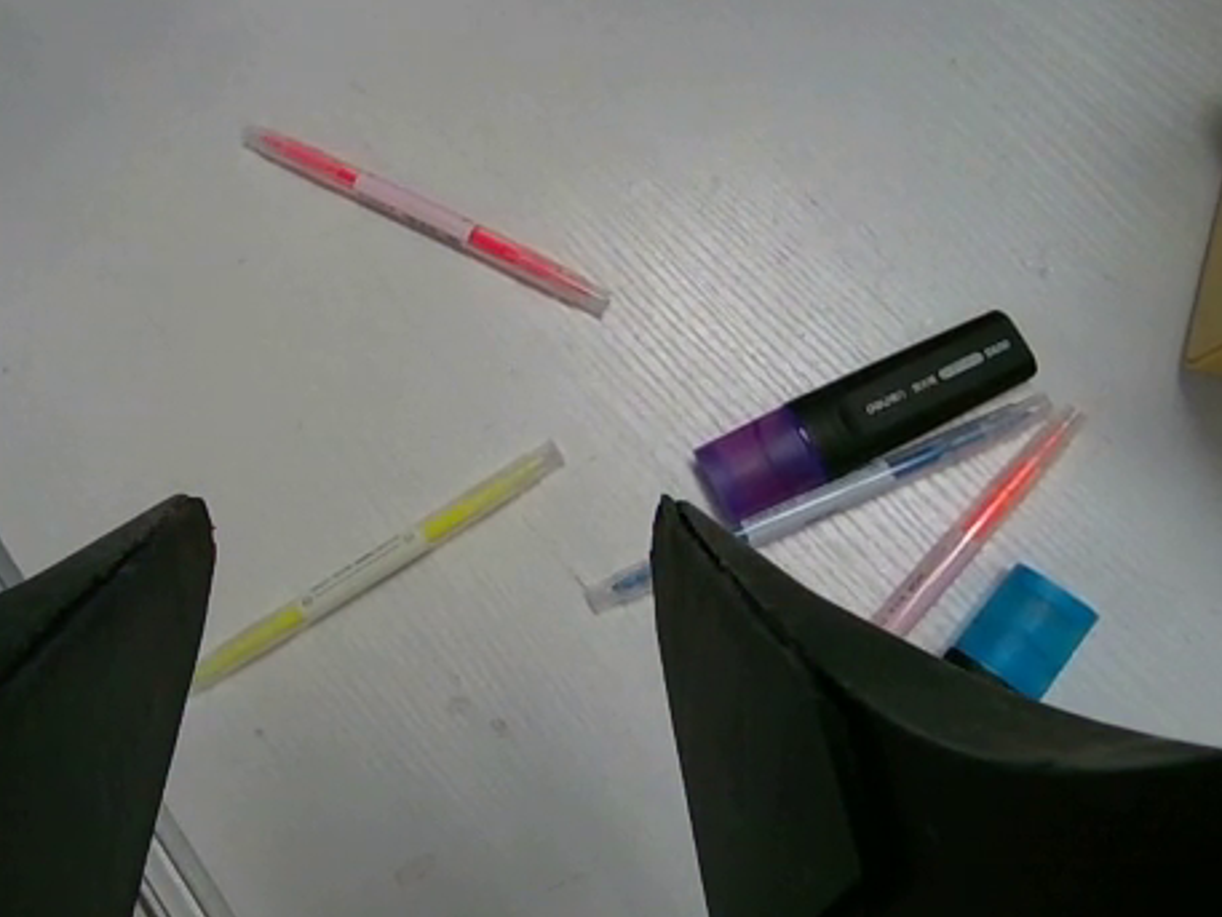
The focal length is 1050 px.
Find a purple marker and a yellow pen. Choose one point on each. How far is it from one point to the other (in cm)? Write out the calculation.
Purple marker: at (832, 431), depth ≈ 31.9 cm
Yellow pen: at (541, 461), depth ≈ 34.9 cm
Difference across the image ≈ 8.8 cm
Depth difference = 34.9 - 31.9 = 3.0 cm
Total distance = sqrt(difference across the image^2 + depth difference^2) = sqrt(8.8^2 + 3.0^2) = 9.3 cm
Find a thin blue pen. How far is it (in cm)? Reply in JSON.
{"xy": [974, 434], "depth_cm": 32.0}
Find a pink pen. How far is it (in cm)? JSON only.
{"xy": [292, 153], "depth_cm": 39.2}
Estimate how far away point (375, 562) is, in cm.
35.2
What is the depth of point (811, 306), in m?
0.344
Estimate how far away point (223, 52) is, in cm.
41.1
